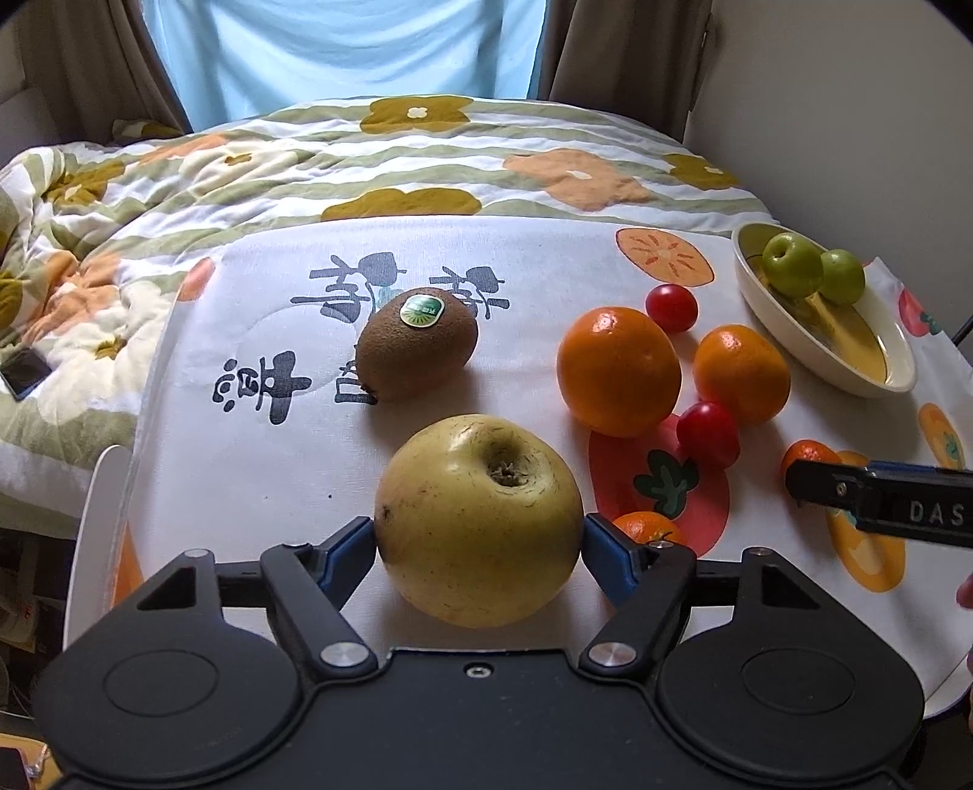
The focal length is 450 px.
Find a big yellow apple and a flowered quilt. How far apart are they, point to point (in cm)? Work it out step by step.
Big yellow apple: pixel (480, 517), depth ~ 11.8 cm
Flowered quilt: pixel (395, 158), depth ~ 78.4 cm
Offset in the image plane ~ 57.4 cm
Depth offset = 78.4 - 11.8 = 66.6 cm
Distance = sqrt(offset in the image plane**2 + depth offset**2) = sqrt(57.4**2 + 66.6**2) = 87.9 cm
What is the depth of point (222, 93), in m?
1.03
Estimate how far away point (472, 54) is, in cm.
114.4
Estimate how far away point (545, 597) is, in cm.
12.8
